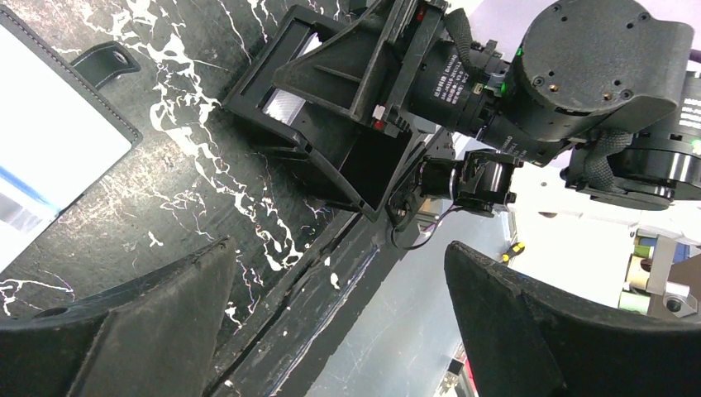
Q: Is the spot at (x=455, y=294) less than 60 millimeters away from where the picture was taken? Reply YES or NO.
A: NO.
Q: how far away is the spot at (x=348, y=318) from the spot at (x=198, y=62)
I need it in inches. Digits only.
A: 14.3
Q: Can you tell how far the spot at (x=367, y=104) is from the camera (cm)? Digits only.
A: 24.8
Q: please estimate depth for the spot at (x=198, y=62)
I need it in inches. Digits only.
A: 11.5
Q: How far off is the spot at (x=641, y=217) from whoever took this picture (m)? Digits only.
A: 0.384
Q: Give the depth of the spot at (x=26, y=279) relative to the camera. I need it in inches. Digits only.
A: 9.1
